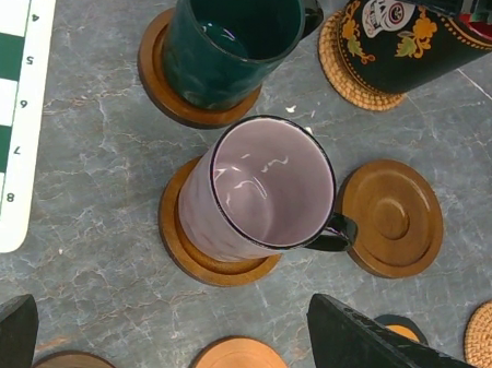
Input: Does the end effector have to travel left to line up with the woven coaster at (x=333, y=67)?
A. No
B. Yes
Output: A. No
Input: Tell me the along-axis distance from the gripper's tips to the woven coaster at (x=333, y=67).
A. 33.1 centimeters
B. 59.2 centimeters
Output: A. 33.1 centimeters
